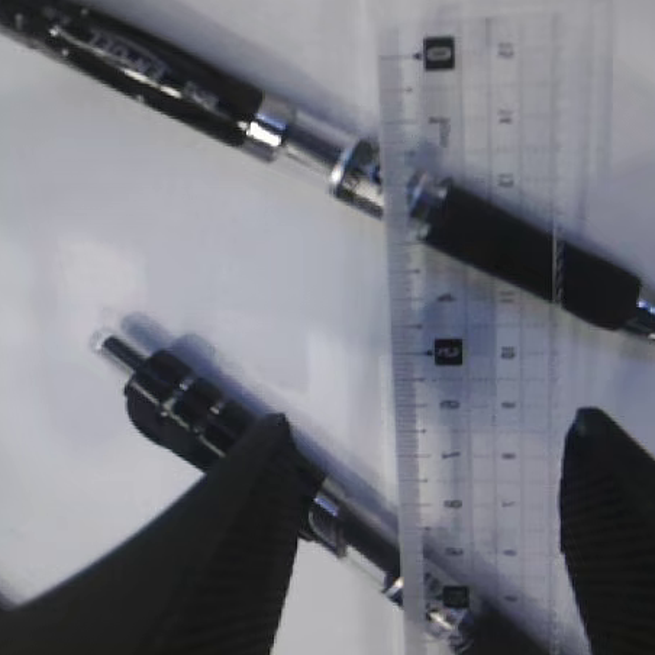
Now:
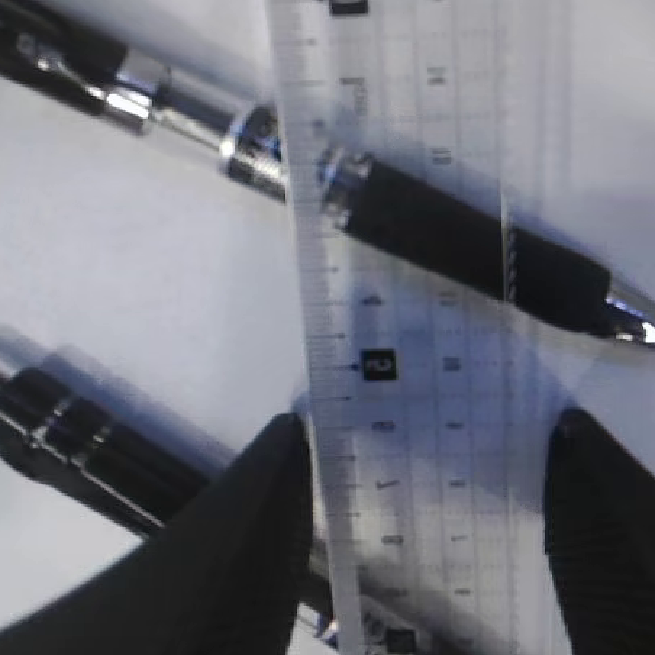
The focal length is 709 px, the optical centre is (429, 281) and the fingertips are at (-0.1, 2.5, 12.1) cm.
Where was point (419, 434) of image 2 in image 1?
[479, 412]
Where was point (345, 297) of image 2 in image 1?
[424, 294]
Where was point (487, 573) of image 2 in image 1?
[531, 536]
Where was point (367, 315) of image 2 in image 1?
[441, 309]
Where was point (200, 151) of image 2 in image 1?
[314, 175]
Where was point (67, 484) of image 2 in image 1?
[186, 448]
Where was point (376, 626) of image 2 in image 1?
[434, 583]
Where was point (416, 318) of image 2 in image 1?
[481, 313]
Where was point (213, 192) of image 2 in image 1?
[320, 209]
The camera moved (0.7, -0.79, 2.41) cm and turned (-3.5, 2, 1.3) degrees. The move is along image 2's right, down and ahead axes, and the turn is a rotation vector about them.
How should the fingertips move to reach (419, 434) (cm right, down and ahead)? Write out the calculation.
Match in image 1: (479, 412)
Lens distortion: small
Without the rotation = (479, 412) rotated by (3.5, -2, -1.3) degrees = (456, 367)
Parallax in y = 367 - 434 = -67 px
Pixels from centre = 367 - 281 = 86 px
Depth = (focal length · move down - pixels from centre · move ahead) / parallax = (709 · (-0.79) - 86 · 2.41) / (-67) = (-560.11 - 207.26) / (-67) = -767.37 / (-67) = 11.5 cm
Right of the camera = (x - centre x) · depth / focal length = (419 - 429) · 11.5 / 709 = -0.2 cm
Down from the camera = (y - centre y) · depth / focal length = (434 - 281) · 11.5 / 709 = 2.5 cm
From the fingertips = (right, down, depth) - fingertips = (-0.2, 2.5, 11.5) - (-0.1, 2.5, 12.1) = (-0.1, 0.0, -0.6) cm
Is that point where the fingertips would close? yes
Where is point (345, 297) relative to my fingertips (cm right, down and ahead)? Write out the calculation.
Match in image 1: (424, 294)
Lens distortion: small
Without the rotation = (424, 294) rotated by (3.5, -2, -1.3) degrees = (399, 251)
Parallax in x = 399 - 345 = 54 px
Pixels from centre = 399 - 429 = -30 px
Depth = (focal length · move right - pixels from centre · move ahead) / parallax = (709 · 0.7 - (-30) · 2.41) / 54 = (496.3 - (-72.3)) / 54 = 568.6 / 54 = 10.5 cm
Right of the camera = (x - centre x) · depth / focal length = (345 - 429) · 10.5 / 709 = -1.2 cm
Down from the camera = (y - centre y) · depth / focal length = (297 - 281) · 10.5 / 709 = 0.2 cm
From the fingertips = (right, down, depth) - fingertips = (-1.2, 0.2, 10.5) - (-0.1, 2.5, 12.1) = (-1.1, -2.3, -1.6) cm
Is that point where the fingertips would close? no
